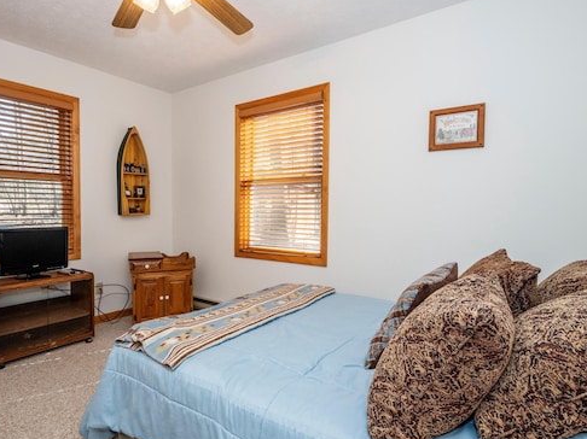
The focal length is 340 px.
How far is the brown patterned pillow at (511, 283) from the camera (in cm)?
145.3
